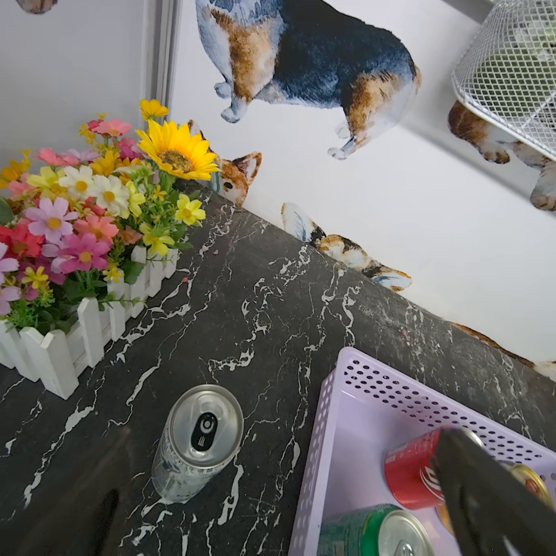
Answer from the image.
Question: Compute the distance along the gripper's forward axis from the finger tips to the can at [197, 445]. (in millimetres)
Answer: The can at [197, 445] is 81 mm ahead.

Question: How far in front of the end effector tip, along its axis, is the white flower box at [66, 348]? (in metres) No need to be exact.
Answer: Roughly 0.16 m.

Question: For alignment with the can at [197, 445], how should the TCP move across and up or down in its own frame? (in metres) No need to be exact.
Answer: It's 0.06 m left and 0.11 m down.

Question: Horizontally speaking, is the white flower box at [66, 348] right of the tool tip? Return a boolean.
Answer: False

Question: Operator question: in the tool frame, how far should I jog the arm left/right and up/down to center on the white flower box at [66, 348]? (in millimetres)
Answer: Go 198 mm left and 99 mm down.

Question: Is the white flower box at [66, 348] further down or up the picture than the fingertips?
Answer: The white flower box at [66, 348] is further up in the picture.

